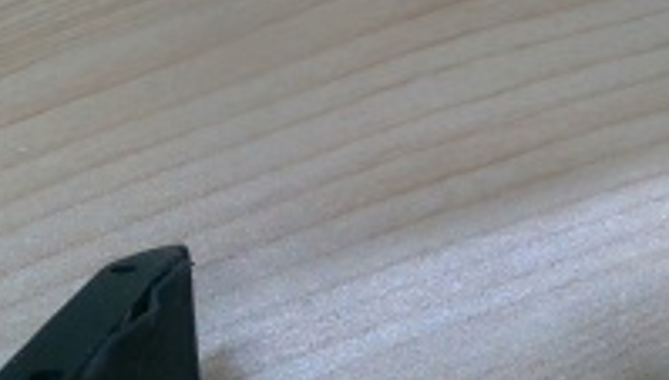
If I'm looking through this camera, how far away is point (536, 132)? Round it.
Answer: Somewhere near 5 inches.
Assess if point (465, 75) is at a larger distance from the camera than point (586, 334). Reply YES or NO.
Answer: YES
Depth ordering question: point (176, 85) in front of point (401, 253) relative to the camera? Reply YES or NO.
Answer: NO
